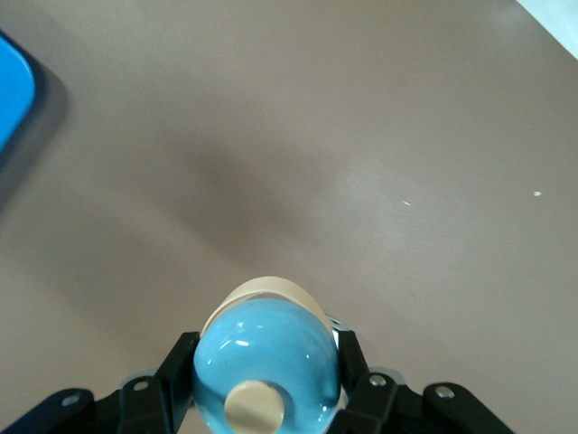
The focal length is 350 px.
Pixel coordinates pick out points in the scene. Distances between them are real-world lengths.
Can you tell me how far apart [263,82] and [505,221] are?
279 mm

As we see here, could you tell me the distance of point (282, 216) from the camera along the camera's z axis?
1.189 feet

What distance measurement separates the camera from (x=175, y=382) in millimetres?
122

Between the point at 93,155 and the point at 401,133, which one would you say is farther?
the point at 93,155

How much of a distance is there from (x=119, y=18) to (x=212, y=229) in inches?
9.13

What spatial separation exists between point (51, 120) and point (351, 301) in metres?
0.369

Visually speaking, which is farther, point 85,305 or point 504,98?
point 85,305

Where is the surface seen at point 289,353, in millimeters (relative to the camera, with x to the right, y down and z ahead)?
(-1, 47, 123)

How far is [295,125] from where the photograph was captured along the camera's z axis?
351 mm

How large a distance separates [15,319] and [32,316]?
20mm

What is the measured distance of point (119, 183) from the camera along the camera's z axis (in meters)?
0.369

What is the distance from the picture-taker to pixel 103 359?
0.394m

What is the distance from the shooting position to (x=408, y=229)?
35.6cm

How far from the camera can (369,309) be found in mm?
369

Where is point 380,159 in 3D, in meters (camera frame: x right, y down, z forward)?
(0.090, -0.059, 0.349)

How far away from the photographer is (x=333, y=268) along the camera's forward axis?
1.199 feet

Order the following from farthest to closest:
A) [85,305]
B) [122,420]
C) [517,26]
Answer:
[85,305], [517,26], [122,420]

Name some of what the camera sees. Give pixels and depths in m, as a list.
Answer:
- light blue bell (270, 348): 0.123 m
